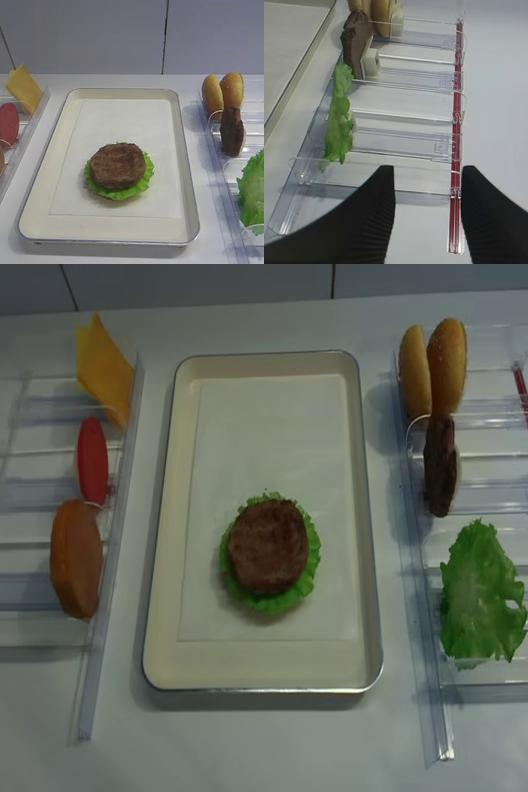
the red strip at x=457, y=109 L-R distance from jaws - 0.04 m to the right.
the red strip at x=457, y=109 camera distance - 0.38 m.
